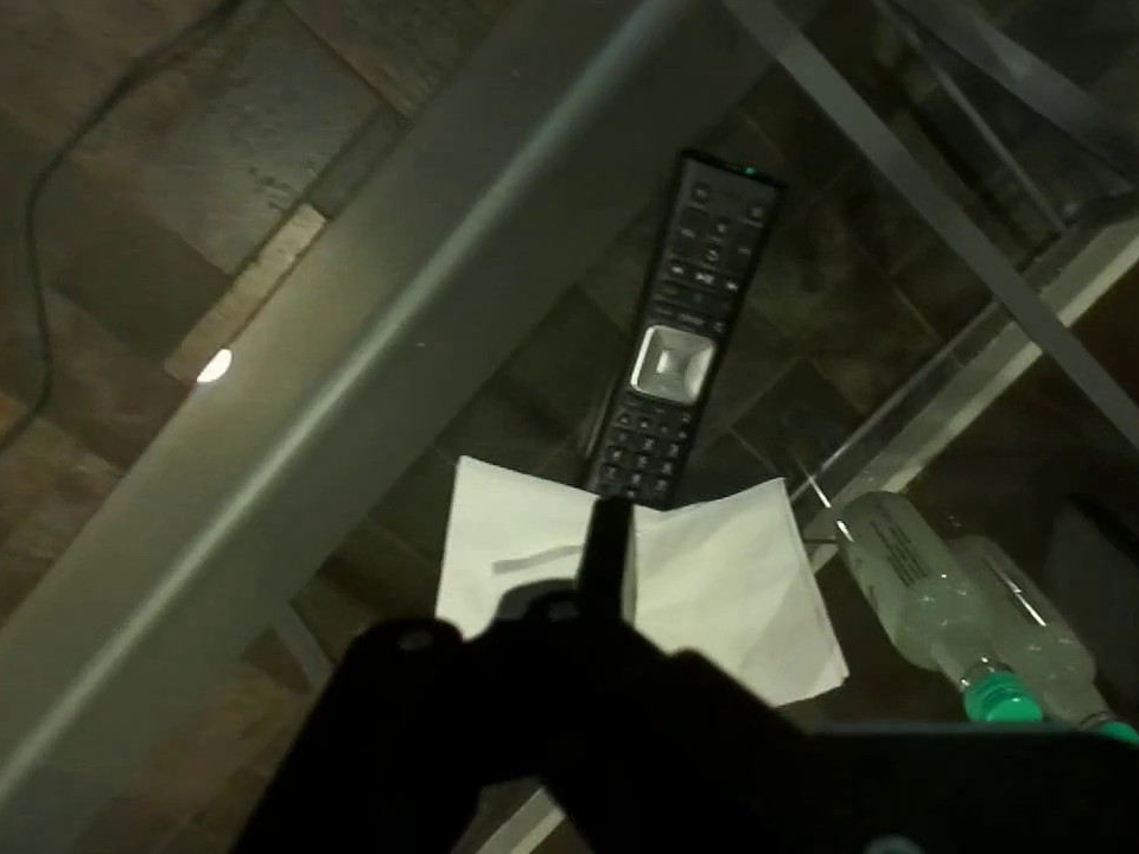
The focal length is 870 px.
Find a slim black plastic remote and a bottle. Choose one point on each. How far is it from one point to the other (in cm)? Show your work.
Slim black plastic remote: at (725, 199), depth ≈ 38.7 cm
Bottle: at (915, 585), depth ≈ 39.4 cm
Gap across the image ≈ 19.3 cm
Depth gap = 39.4 - 38.7 = 0.7 cm
Distance = √(gap across the image² + depth gap²) = √(19.3² + 0.7²) = 19.3 cm
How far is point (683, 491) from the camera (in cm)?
46.4
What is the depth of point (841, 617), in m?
0.516
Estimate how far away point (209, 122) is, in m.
1.038
